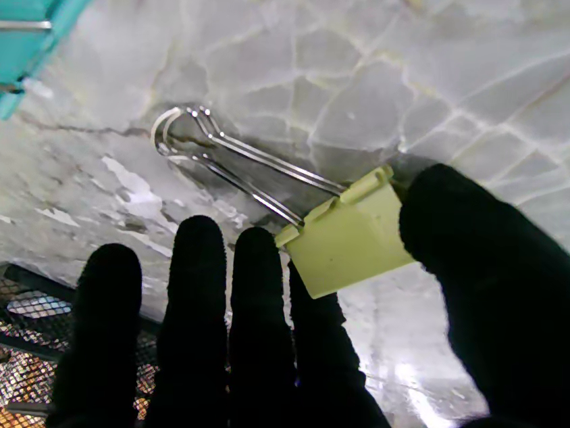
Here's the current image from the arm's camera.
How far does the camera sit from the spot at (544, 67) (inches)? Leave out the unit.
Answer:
3.0
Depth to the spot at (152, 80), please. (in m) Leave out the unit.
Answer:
0.087
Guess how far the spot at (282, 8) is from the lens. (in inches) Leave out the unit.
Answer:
2.8
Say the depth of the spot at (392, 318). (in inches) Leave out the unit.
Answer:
8.3
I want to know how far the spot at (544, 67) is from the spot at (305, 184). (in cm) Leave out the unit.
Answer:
6.2
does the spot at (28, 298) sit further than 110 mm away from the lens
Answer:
yes
